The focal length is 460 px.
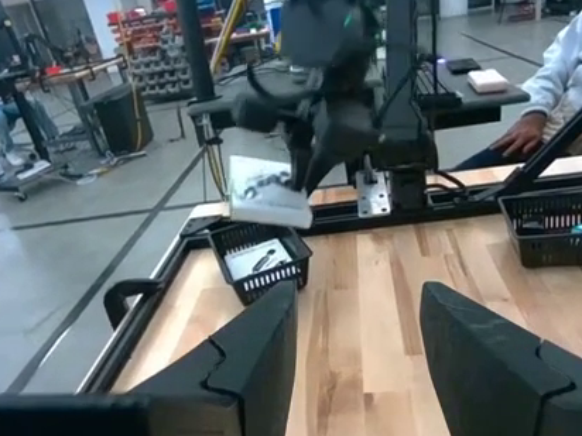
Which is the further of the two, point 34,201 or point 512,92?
point 34,201

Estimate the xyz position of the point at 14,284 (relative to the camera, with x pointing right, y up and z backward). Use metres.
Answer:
(-1.326, -0.321, -2.272)

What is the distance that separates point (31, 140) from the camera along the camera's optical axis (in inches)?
142.00

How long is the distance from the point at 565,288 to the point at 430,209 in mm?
215

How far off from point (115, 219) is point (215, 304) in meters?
2.380

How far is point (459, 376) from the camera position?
0.267 feet

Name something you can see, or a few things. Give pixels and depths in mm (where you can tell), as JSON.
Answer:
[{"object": "table", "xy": [499, 323], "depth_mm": 79}, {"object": "tray", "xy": [262, 258]}]

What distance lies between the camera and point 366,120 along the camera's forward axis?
16.23 inches

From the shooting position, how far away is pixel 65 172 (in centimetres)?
344.2

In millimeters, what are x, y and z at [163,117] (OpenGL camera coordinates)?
(-1188, 938, -4375)

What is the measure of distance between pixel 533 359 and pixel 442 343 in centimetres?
2.4

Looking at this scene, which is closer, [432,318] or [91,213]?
[432,318]

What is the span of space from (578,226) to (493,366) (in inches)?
21.80

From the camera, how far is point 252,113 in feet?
1.491

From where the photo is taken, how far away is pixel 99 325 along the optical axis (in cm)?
184.7

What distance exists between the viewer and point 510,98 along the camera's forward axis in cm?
91.2

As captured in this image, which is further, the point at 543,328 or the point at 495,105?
the point at 495,105

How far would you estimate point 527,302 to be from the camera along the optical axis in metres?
0.453
